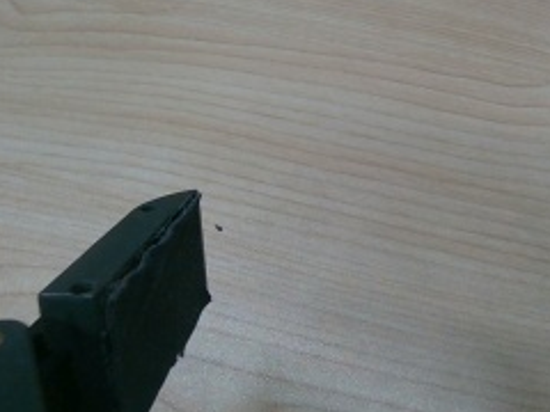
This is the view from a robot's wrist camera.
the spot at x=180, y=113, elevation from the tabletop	0.0 cm
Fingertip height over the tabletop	2.9 cm
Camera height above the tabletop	12.4 cm
